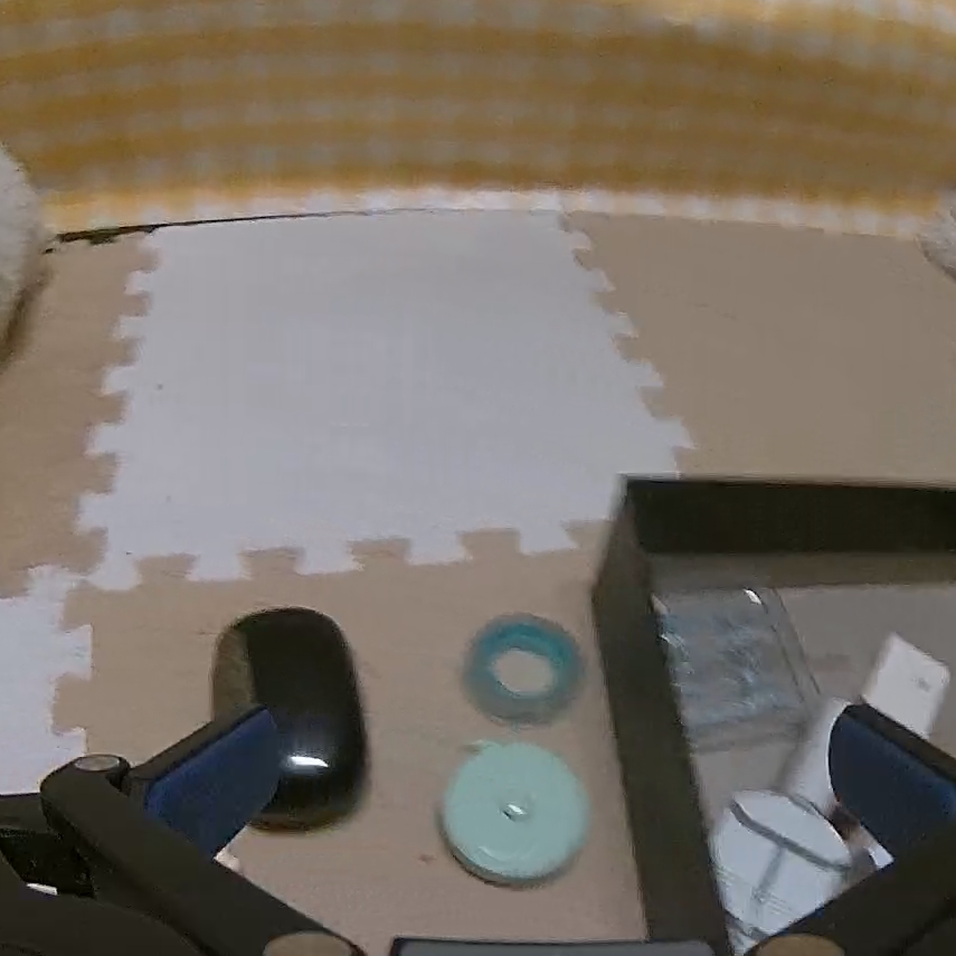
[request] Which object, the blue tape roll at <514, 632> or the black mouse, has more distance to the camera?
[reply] The blue tape roll, I'd say.
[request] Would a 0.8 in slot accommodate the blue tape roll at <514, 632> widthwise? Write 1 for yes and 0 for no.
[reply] 0
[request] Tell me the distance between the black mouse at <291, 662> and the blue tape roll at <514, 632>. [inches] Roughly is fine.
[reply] Best guess: 3 in.
